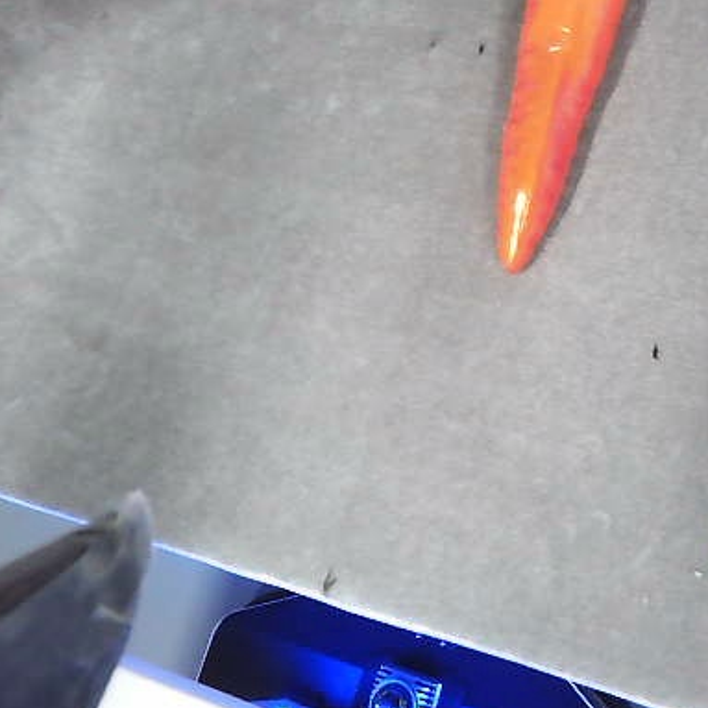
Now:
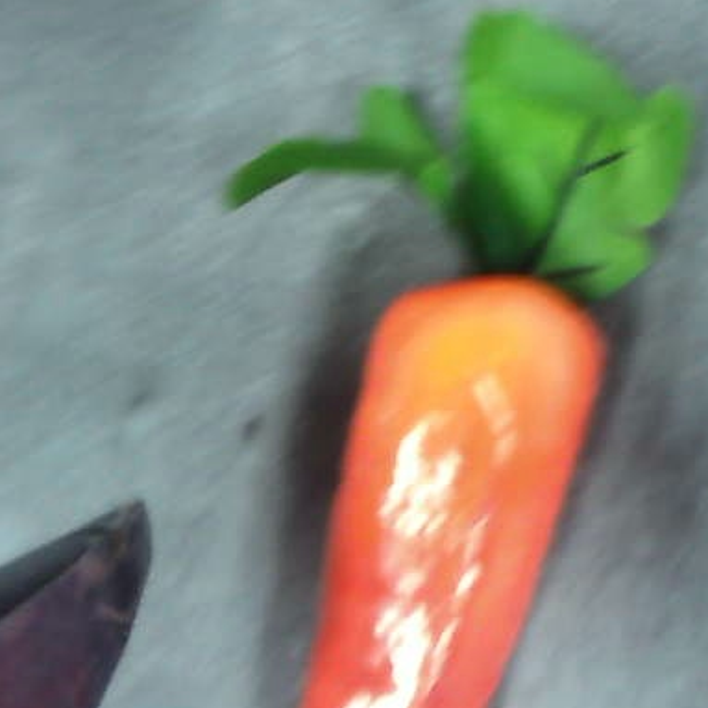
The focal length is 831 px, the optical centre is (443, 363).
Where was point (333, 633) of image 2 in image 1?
[521, 71]
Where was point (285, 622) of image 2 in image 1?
[498, 118]
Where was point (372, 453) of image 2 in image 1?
[535, 4]
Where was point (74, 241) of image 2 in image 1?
out of view
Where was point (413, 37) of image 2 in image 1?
out of view
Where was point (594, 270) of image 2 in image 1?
out of view
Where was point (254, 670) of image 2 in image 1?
[485, 138]
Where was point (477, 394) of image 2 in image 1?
out of view
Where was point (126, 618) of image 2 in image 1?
on the gripper
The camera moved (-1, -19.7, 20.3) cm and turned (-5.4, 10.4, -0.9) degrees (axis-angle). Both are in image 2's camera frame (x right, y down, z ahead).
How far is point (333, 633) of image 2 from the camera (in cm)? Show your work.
Match in image 1: (521, 71)
Lens distortion: small
With the camera's turn undone = (521, 71) rotated by (5.4, -10.4, 0.9) degrees = (375, -20)
Disparity in y = -20 − 633 = -653 px
Pixels from centre = -20 − 363 = -383 px
Depth = (focal length × move down − pixels from centre × move ahead) ÷ disparity = (831 × (-19.7) − (-383) × 20.3) ÷ (-653) = (-16370.7 − (-7774.9)) ÷ (-653) = -8595.8 ÷ (-653) = 13.2 cm
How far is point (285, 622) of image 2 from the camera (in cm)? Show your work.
Match in image 1: (498, 118)
Lens distortion: small
With the camera's turn undone = (498, 118) rotated by (5.4, -10.4, 0.9) degrees = (350, 28)
Disparity in y = 28 − 622 = -594 px
Pixels from centre = 28 − 363 = -335 px
Depth = (focal length × move down − pixels from centre × move ahead) ÷ disparity = (831 × (-19.7) − (-335) × 20.3) ÷ (-594) = (-16370.7 − (-6800.5)) ÷ (-594) = -9570.2 ÷ (-594) = 16.1 cm
